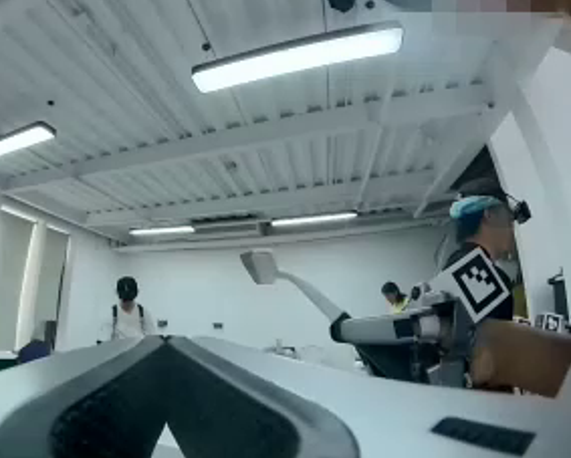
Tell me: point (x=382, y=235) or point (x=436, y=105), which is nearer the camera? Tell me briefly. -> It's point (x=436, y=105).
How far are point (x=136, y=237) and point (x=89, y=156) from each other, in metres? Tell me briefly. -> It comes to 2.66 m.
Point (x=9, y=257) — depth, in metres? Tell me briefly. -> Its depth is about 3.15 m.
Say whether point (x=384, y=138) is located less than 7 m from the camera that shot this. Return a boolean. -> true
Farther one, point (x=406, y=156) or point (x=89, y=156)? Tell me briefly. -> That would be point (x=406, y=156).
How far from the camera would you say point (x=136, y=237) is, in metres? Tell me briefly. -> Its depth is about 5.08 m.
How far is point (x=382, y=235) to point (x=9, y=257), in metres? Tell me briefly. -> roughly 5.87 m
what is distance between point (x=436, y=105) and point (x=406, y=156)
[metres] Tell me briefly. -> roughly 1.24 m
